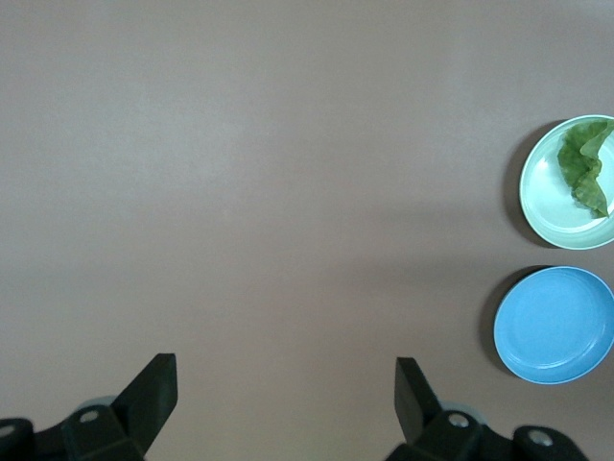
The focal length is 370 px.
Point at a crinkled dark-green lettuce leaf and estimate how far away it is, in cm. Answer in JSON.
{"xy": [582, 139], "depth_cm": 54.3}
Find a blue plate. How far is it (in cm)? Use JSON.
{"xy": [554, 317], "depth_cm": 59.6}
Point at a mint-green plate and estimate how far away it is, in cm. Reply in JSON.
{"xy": [559, 220], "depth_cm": 57.2}
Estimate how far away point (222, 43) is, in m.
0.531
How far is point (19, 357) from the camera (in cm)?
60.0
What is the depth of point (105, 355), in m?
0.602
